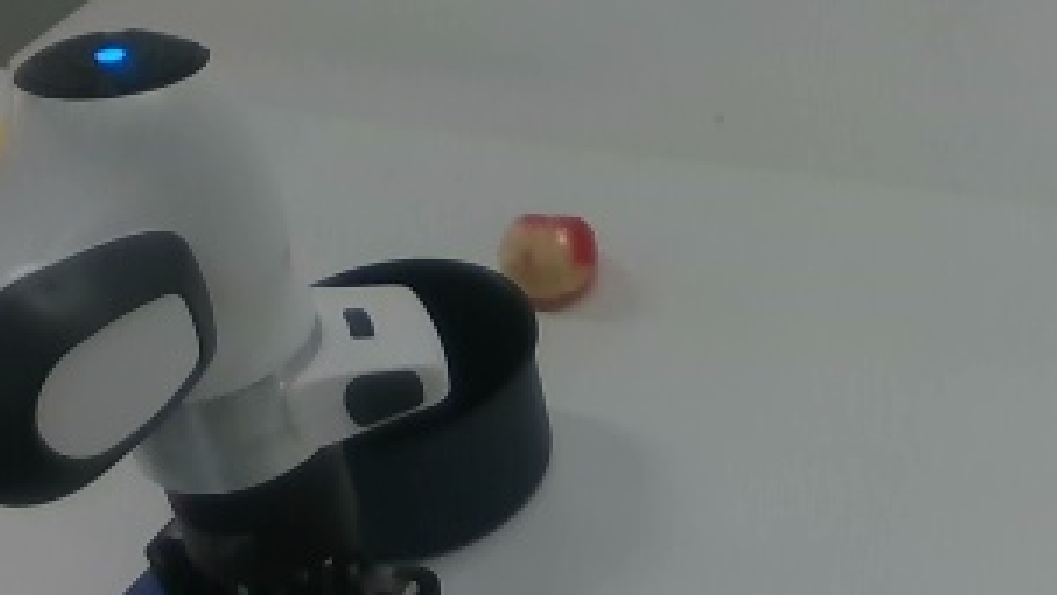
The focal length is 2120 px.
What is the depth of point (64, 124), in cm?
73.8
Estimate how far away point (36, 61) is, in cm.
76.7
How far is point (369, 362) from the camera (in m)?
0.839
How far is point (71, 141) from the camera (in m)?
0.737
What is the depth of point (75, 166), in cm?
73.6
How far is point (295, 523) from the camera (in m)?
0.860
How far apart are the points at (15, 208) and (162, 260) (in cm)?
5.3
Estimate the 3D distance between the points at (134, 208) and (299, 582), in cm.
22.0
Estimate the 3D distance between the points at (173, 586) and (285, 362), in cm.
17.9
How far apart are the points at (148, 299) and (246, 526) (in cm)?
14.9
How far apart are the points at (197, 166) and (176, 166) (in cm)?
0.9
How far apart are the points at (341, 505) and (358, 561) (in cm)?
3.3
